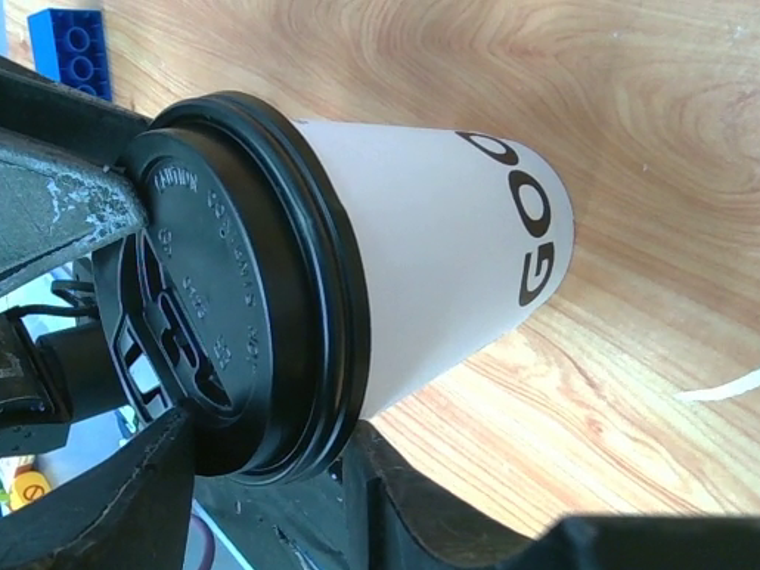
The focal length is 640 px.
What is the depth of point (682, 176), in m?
0.17
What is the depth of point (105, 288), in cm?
16.1
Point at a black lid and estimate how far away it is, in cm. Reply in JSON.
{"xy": [242, 281], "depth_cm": 12.0}
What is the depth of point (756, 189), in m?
0.15
